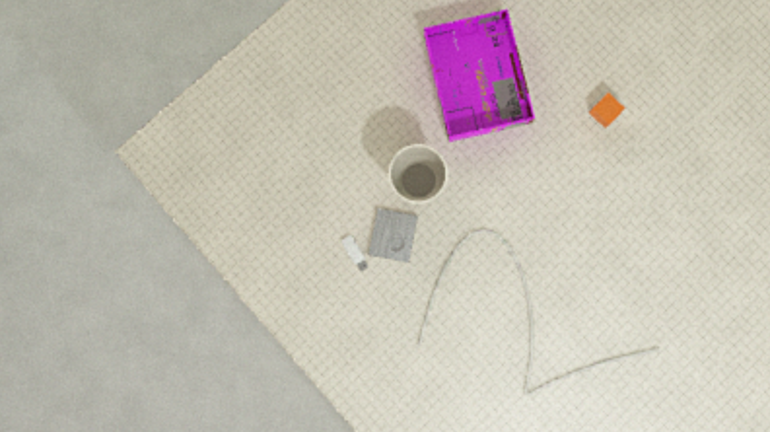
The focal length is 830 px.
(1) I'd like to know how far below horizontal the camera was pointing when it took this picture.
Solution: 86 degrees
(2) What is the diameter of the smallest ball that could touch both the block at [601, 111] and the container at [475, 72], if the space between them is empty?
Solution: 0.078 m
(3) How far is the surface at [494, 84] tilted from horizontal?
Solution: 0 degrees
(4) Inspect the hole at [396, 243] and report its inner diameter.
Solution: 0.022 m
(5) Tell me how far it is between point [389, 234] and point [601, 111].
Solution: 0.321 m
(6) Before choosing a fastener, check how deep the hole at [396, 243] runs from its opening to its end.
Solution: 0.006 m
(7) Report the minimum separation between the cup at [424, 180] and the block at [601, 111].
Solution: 0.215 m
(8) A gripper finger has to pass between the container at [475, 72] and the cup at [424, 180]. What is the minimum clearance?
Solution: 0.035 m
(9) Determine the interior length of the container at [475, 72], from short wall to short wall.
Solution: 0.146 m
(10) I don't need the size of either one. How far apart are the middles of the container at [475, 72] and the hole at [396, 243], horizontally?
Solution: 0.246 m
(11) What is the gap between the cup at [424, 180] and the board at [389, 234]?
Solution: 0.020 m
